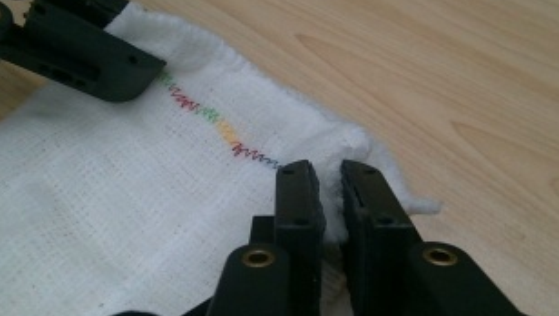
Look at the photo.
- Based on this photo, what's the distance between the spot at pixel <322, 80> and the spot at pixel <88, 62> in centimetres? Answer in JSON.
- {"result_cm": 8.5}
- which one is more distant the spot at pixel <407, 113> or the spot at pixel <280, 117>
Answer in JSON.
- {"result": "spot at pixel <407, 113>"}
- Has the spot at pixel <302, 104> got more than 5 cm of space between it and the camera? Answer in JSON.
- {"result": true}
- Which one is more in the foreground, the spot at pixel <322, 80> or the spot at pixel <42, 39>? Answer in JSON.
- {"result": "spot at pixel <42, 39>"}
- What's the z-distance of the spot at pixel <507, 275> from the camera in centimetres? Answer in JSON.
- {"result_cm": 11.9}
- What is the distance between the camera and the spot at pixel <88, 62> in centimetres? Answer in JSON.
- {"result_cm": 12.6}
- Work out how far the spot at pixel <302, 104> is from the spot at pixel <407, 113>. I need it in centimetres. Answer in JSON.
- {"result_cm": 5.1}
